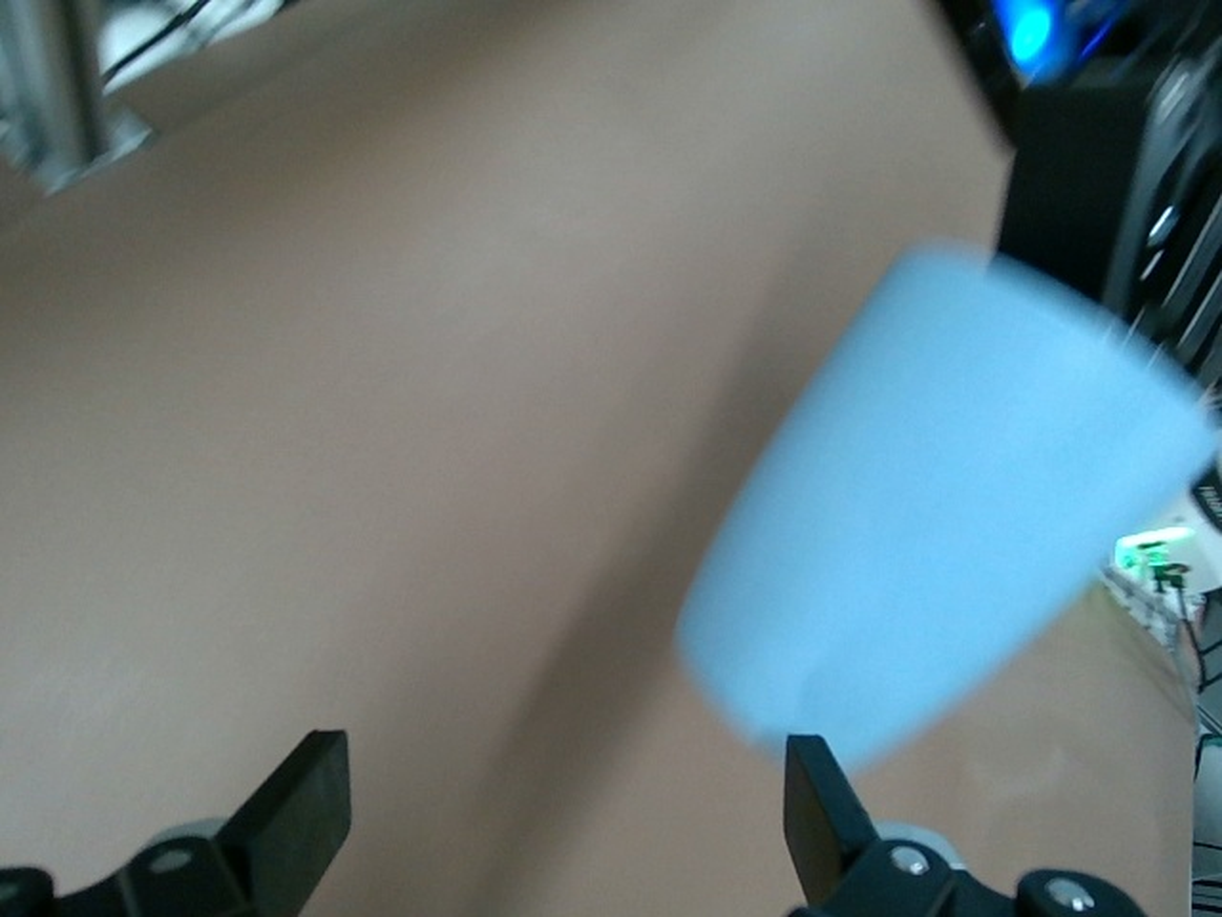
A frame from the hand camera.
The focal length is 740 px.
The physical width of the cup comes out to 8.8 centimetres.
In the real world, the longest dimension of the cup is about 16.1 centimetres.
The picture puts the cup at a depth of 18.5 centimetres.
